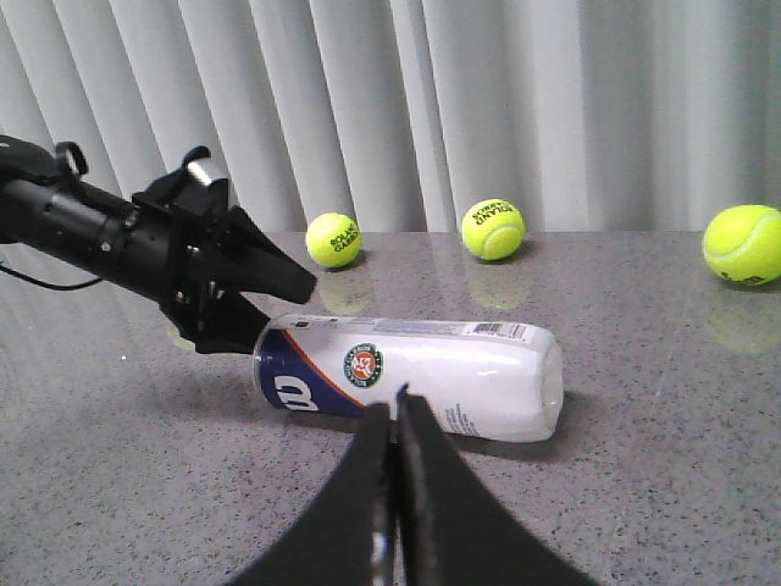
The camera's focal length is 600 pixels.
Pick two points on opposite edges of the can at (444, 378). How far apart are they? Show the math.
True span ≈ 21.0 cm
Edge pixels: (254, 372), (562, 383)
Span in pixels = sqrt((562 - 254)^2 + (383 - 372)^2) = 308 px
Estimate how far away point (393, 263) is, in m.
0.723
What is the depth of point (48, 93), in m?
1.056
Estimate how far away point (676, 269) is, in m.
0.558
